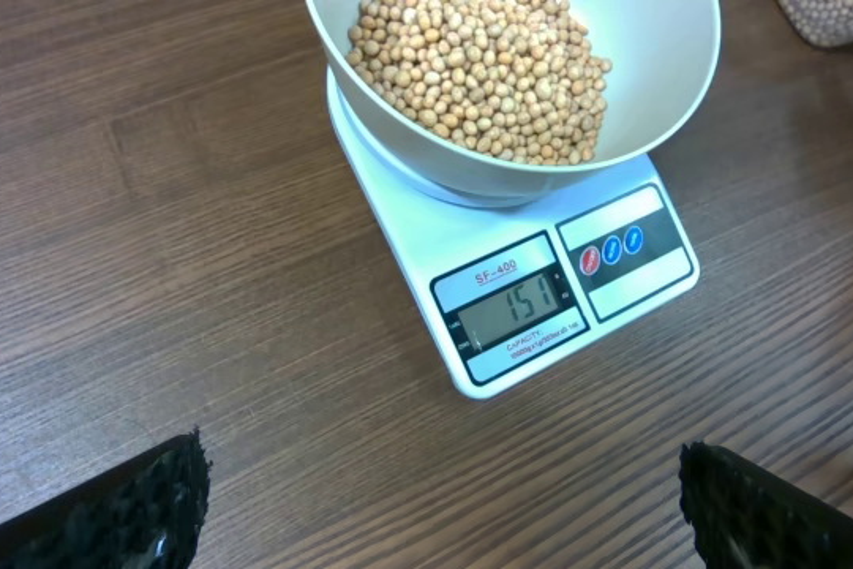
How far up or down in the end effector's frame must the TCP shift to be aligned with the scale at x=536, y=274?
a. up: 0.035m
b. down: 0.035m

b. down: 0.035m

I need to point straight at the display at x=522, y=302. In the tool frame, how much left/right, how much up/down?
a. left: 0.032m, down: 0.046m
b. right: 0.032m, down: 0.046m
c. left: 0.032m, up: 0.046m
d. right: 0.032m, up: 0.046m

b. right: 0.032m, down: 0.046m

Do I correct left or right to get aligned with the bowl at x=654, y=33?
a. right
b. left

a. right

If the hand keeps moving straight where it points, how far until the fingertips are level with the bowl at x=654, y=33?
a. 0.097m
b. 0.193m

b. 0.193m

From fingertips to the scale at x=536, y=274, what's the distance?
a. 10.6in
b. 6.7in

b. 6.7in

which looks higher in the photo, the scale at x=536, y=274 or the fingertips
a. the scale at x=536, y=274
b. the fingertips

a. the scale at x=536, y=274

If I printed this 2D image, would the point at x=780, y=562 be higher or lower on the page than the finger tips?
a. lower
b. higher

a. lower

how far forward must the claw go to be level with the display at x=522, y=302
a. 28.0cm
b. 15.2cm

b. 15.2cm

